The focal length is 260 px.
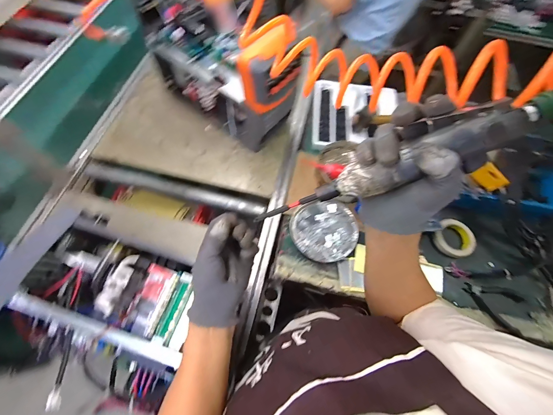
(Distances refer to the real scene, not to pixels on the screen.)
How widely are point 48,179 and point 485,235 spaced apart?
134.4 cm

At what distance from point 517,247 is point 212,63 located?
104.0cm

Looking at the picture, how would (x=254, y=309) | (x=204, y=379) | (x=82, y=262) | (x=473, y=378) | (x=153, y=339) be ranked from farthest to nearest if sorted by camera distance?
(x=254, y=309), (x=82, y=262), (x=153, y=339), (x=204, y=379), (x=473, y=378)

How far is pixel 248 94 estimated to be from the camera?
67.7 cm

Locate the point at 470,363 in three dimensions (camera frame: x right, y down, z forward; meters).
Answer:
(0.160, 0.128, 0.215)

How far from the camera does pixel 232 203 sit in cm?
82.9

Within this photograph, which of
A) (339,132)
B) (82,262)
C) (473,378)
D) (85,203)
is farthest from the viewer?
(339,132)

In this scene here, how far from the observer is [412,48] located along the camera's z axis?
1719 millimetres

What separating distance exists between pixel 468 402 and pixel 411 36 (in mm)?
2041

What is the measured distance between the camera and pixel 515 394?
0.612ft

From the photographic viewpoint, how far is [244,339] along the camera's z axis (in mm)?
651

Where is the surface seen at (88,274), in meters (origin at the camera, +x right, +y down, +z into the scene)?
(-0.380, 0.135, 0.528)

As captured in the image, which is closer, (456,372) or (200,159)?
(456,372)

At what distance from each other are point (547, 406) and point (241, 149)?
0.835m

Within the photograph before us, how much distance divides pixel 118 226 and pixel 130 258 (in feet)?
0.901

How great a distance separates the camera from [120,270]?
0.501m

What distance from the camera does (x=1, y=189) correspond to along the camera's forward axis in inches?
32.26

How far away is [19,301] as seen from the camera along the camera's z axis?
0.467 meters

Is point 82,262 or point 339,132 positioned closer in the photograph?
point 82,262

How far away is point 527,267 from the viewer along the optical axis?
771 mm

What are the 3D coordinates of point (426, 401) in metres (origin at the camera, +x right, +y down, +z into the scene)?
(0.112, 0.145, 0.195)

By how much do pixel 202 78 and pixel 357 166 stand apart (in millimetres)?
666
